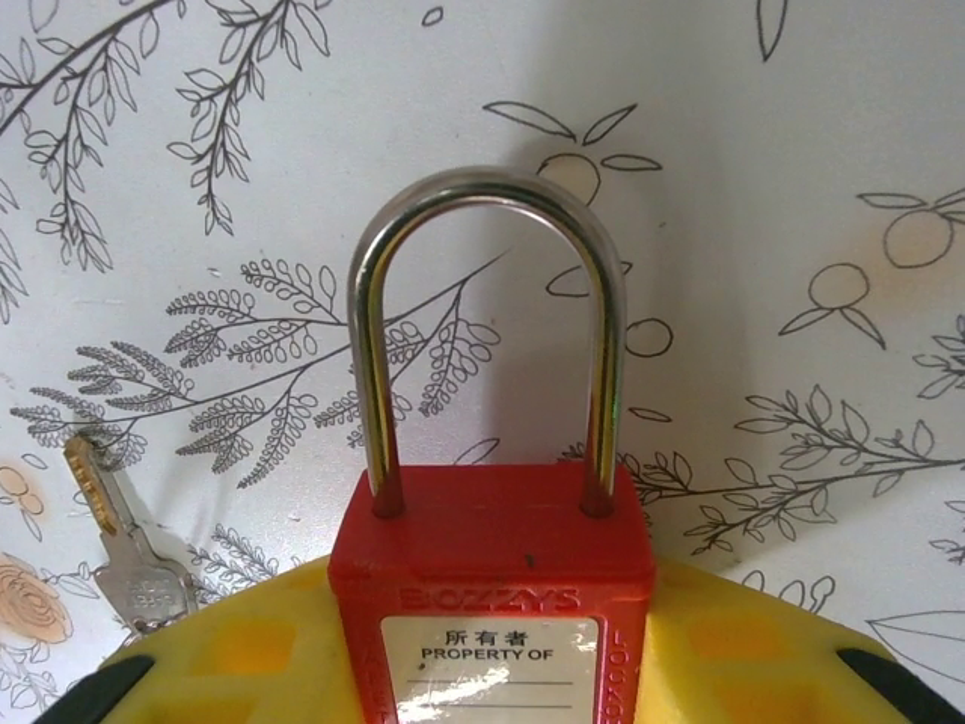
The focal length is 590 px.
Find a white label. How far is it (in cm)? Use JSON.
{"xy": [460, 670], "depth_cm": 7.8}
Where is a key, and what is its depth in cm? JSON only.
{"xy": [148, 589], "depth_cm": 13.3}
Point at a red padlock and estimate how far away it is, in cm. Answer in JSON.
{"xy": [493, 592], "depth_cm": 7.0}
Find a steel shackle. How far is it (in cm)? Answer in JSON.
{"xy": [444, 192], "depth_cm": 5.9}
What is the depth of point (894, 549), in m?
0.080
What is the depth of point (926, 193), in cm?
6.3
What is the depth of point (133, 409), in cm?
11.2
